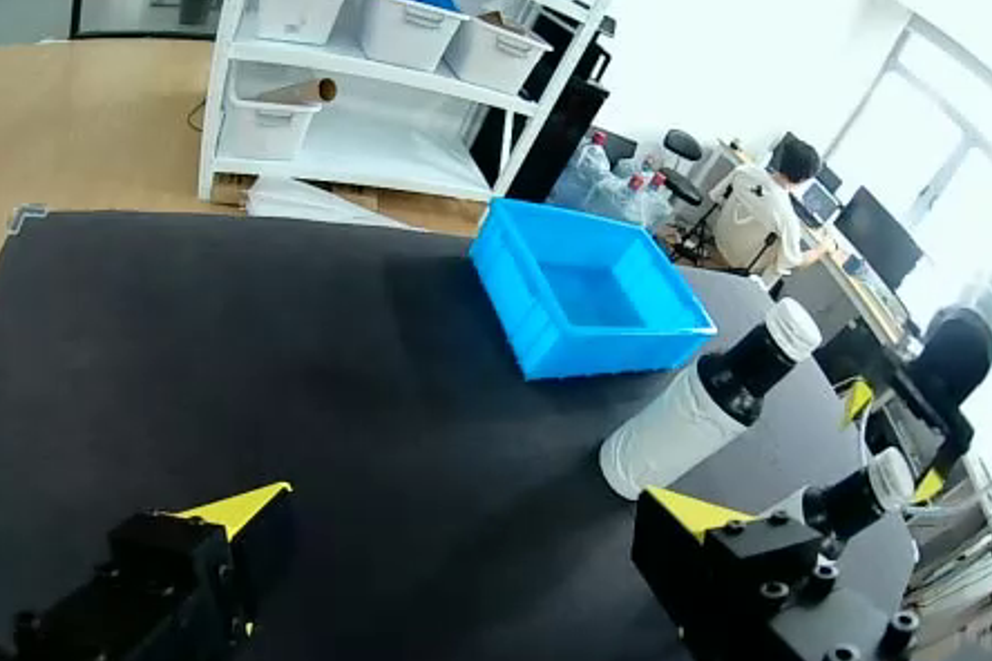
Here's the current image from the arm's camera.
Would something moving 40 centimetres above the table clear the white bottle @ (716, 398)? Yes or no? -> Yes.
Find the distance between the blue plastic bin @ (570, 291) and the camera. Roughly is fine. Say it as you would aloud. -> Fifty-one centimetres.
